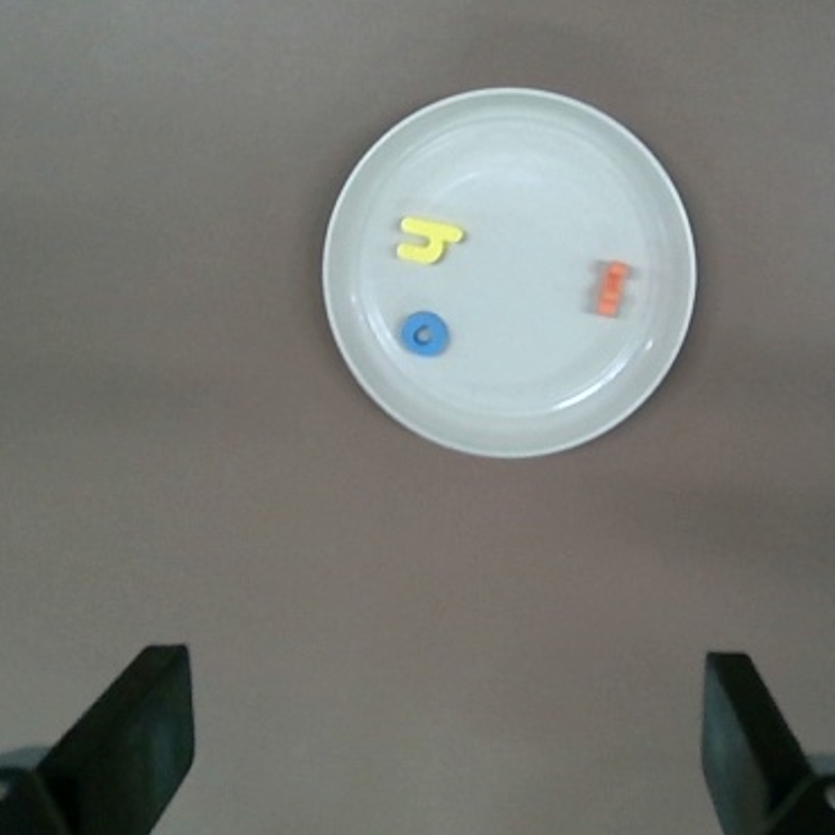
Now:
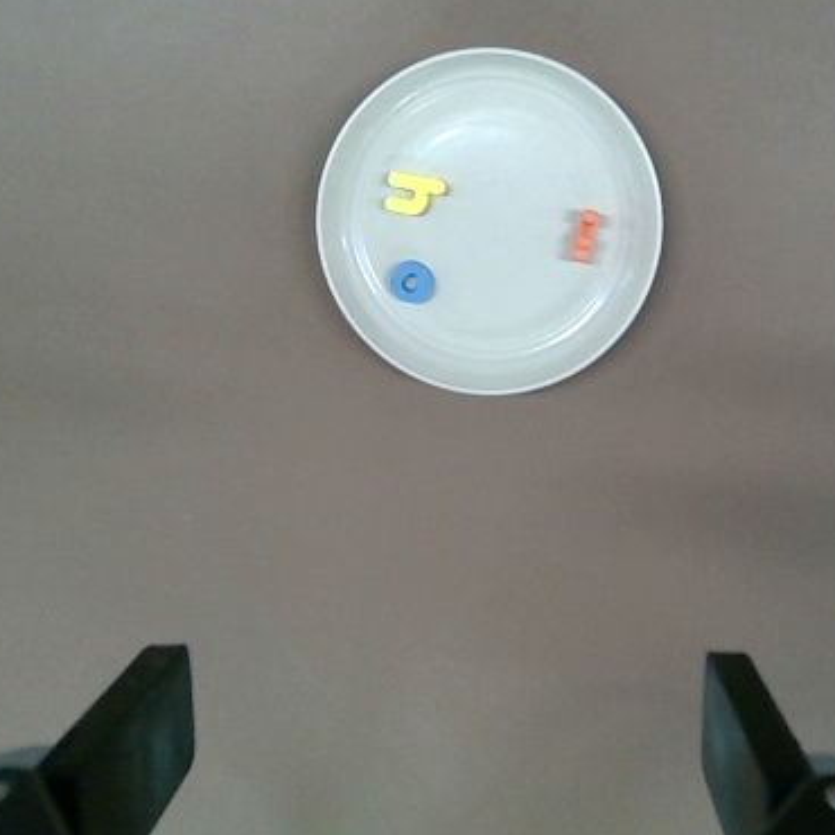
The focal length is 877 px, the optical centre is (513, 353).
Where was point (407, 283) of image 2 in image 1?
[419, 335]
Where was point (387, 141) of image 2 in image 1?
[400, 183]
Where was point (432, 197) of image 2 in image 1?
[447, 244]
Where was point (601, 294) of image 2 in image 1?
[627, 351]
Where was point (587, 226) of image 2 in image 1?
[614, 278]
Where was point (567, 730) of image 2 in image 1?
[581, 807]
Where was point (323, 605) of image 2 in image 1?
[323, 672]
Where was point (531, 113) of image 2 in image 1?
[556, 157]
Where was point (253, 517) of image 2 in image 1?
[250, 578]
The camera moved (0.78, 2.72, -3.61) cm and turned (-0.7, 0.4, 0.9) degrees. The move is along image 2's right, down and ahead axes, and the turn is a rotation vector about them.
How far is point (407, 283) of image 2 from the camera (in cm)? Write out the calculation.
Same point in image 1: (419, 335)
Lens distortion: small
Corrected for the turn = (419, 335) rotated by (0.7, -0.4, -0.9) degrees = (412, 326)
Shift in y = 326 − 283 = 43 px
Pixels from centre = 326 − 353 = -27 px
Depth = (focal length × move down − pixels from centre × move ahead) ÷ shift = (877 × 2.72 − (-27) × (-3.61)) ÷ 43 = (2385.44 − 97.47) ÷ 43 = 2287.97 ÷ 43 = 53.2 cm
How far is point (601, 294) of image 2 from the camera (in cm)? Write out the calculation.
Same point in image 1: (627, 351)
Lens distortion: small
Corrected for the turn = (627, 351) rotated by (0.7, -0.4, -0.9) degrees = (621, 339)
Shift in y = 339 − 294 = 45 px
Pixels from centre = 339 − 353 = -14 px
Depth = (focal length × move down − pixels from centre × move ahead) ÷ shift = (877 × 2.72 − (-14) × (-3.61)) ÷ 45 = (2385.44 − 50.54) ÷ 45 = 2334.9 ÷ 45 = 51.9 cm
